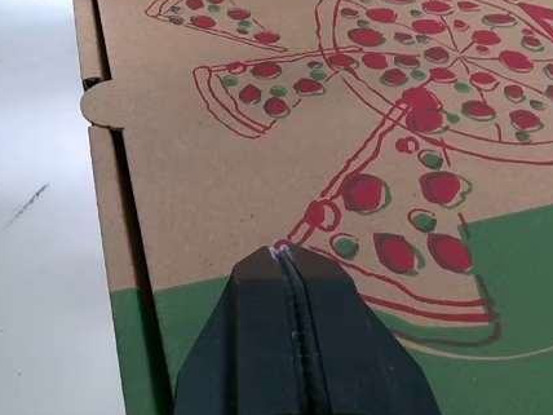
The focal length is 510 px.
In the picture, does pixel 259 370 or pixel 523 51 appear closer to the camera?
pixel 259 370

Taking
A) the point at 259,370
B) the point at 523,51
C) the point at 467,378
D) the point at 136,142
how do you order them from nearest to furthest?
1. the point at 259,370
2. the point at 467,378
3. the point at 136,142
4. the point at 523,51

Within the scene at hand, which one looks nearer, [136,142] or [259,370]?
[259,370]

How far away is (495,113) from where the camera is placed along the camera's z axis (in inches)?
5.65

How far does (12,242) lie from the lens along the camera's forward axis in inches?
6.87

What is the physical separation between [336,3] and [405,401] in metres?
0.14

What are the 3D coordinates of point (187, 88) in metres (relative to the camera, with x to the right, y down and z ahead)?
(-0.025, -0.033, 0.139)

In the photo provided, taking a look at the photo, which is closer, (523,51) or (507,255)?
(507,255)

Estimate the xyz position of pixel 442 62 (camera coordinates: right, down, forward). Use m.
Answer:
(0.050, -0.044, 0.156)

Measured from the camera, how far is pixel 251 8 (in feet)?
0.54

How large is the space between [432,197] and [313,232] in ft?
0.10

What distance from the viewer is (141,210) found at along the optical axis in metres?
0.11

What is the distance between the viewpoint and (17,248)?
0.564ft

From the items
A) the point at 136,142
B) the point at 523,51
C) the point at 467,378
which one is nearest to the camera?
the point at 467,378

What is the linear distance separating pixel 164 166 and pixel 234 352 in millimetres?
66

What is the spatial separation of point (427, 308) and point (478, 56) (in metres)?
0.09

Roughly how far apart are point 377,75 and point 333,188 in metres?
0.05

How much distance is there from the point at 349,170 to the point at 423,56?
5.5 cm

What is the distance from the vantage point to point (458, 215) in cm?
12.0

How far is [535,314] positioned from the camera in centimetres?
10.5

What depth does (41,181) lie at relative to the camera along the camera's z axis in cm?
18.4

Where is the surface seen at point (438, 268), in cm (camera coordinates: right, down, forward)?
(3.5, 1.3, 11.1)

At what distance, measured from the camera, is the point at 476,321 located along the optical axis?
10.4 cm
